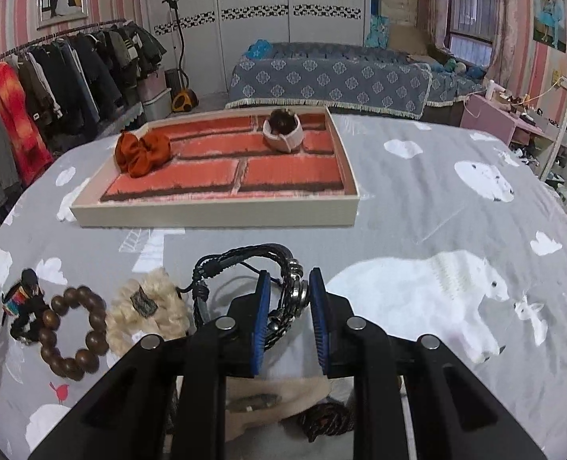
Input: How far from the camera would you say the orange scrunchie seen at <142, 153> is? (in cm)
Output: 30.0 cm
Input: Taking depth into account, what's the distance between the cream scrunchie seen at <148, 314> and the bed seen at <327, 76>? (in cm)
Output: 151.1 cm
Input: Order the spot at <262, 45> and the bed seen at <327, 76> by distance to the camera: which is closest?
Output: The bed seen at <327, 76>
Input: What's farther from the viewpoint: the cream scrunchie seen at <148, 314> or the spot at <233, 232>?
Output: The spot at <233, 232>
Input: How far does the camera sit from the spot at <174, 114>? (in cm)
Output: 265.5 cm
Input: Depth estimate for the spot at <96, 182>, please. (in cm)
Output: 26.7 cm
